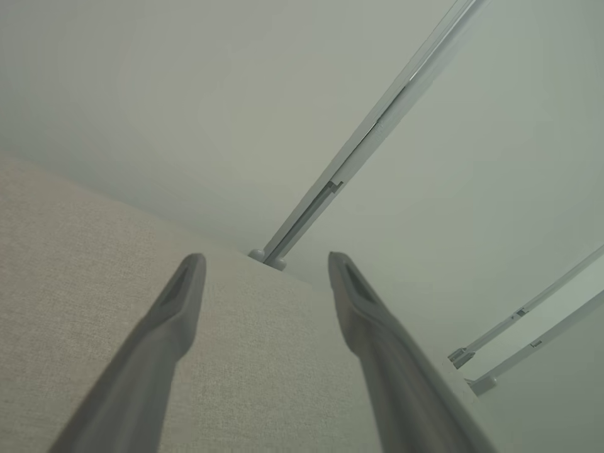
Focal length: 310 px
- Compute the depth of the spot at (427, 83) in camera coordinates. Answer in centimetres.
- Roughly 70.7 cm from the viewpoint.
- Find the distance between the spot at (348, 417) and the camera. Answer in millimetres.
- The depth is 332 mm.
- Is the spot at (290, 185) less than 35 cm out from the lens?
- Nope.
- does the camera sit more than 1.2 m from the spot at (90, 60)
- Nope.
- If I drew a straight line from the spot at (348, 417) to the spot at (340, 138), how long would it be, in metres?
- Just about 0.562 m.
